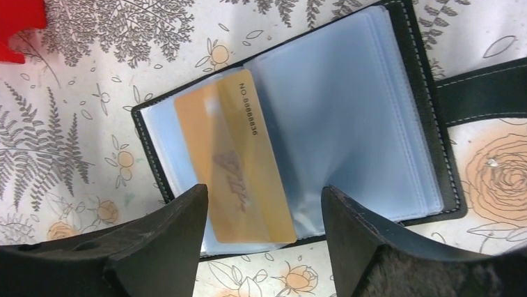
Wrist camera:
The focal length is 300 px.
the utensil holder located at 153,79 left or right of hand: not in this picture
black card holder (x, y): 436,145
